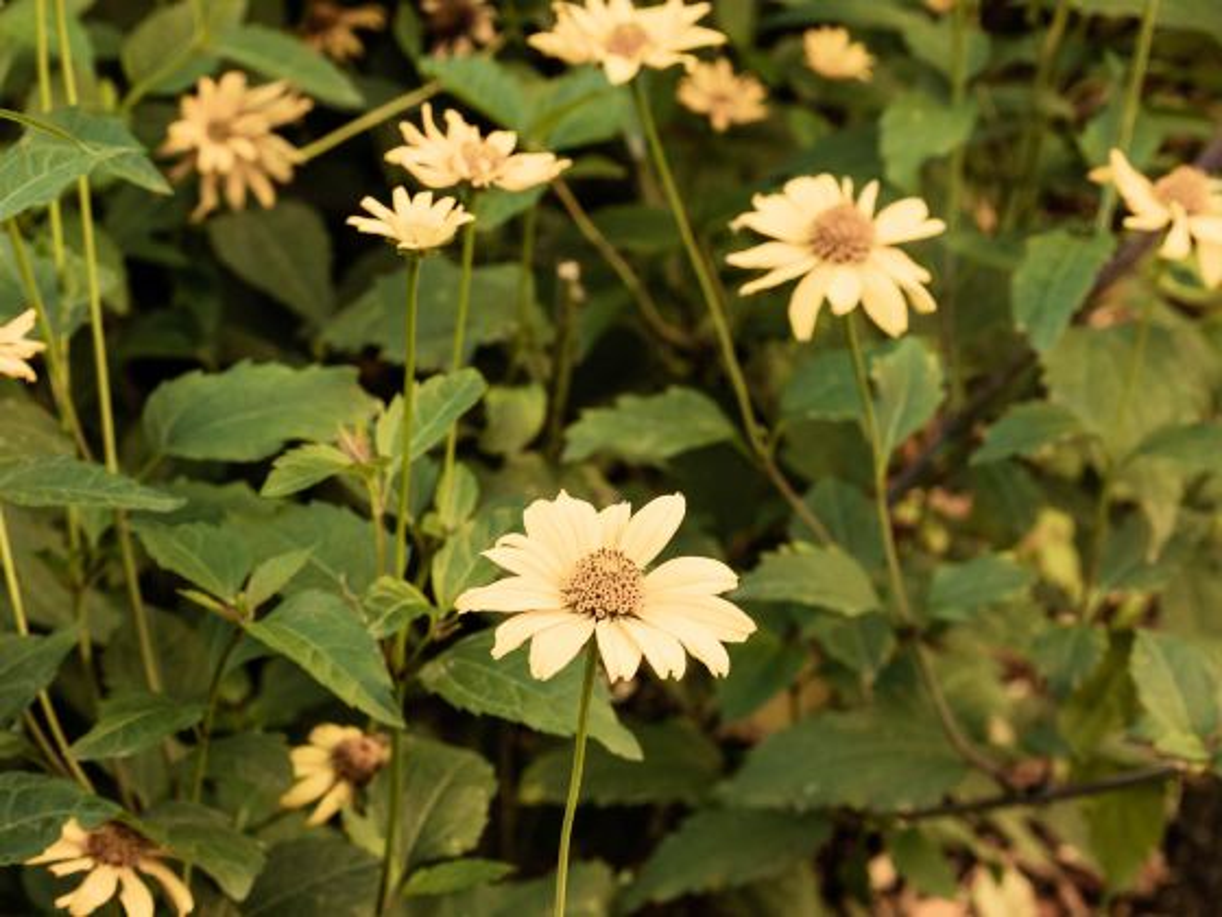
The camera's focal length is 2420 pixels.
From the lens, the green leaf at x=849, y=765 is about 26.6 inches away.
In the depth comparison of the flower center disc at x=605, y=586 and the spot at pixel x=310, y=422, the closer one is the flower center disc at x=605, y=586.
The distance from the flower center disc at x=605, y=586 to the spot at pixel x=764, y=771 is 8.9 inches.
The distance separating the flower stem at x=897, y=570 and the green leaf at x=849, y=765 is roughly 2.6 inches.
